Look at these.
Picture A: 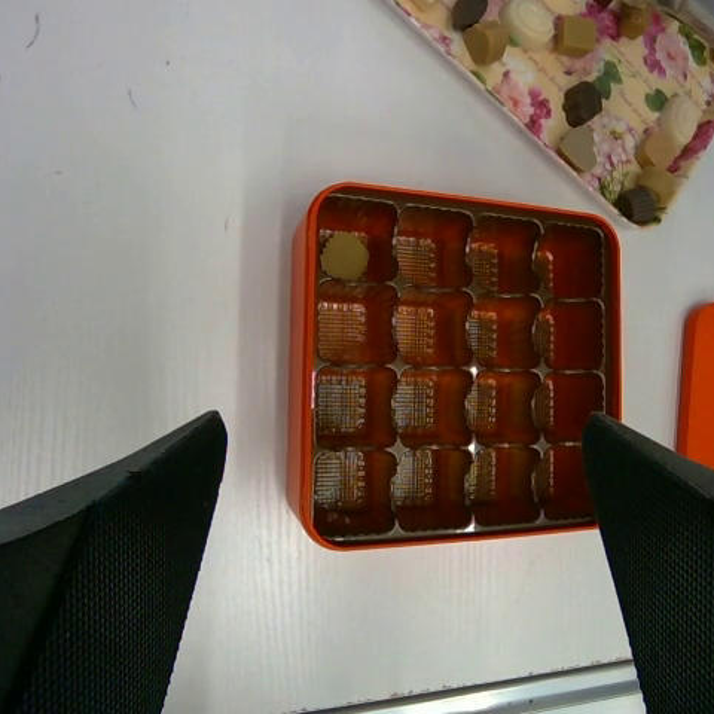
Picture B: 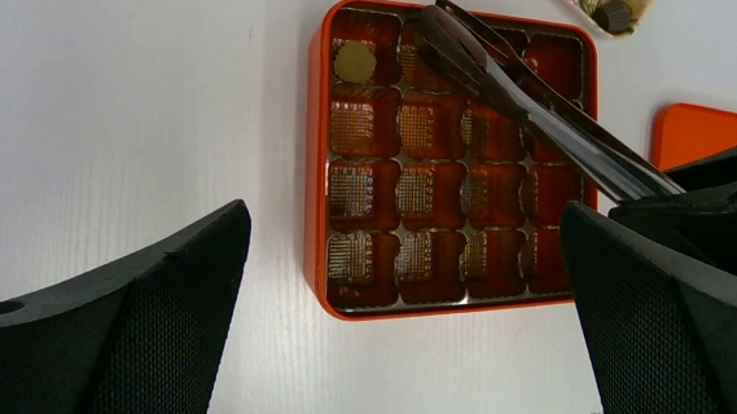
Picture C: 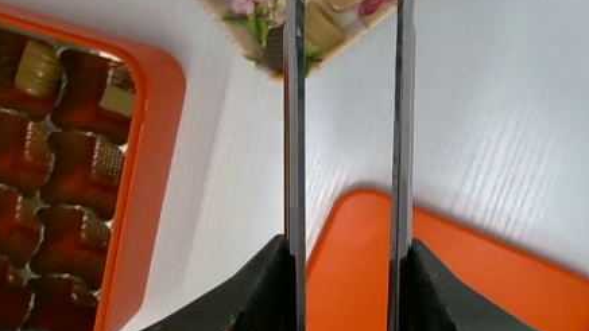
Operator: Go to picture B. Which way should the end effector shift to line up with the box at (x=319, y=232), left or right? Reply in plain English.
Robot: Hmm, left.
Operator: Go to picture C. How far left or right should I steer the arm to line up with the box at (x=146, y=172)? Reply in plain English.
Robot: 111 millimeters left.
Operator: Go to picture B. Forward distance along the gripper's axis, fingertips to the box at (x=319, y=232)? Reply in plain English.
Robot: Estimated 62 millimeters.
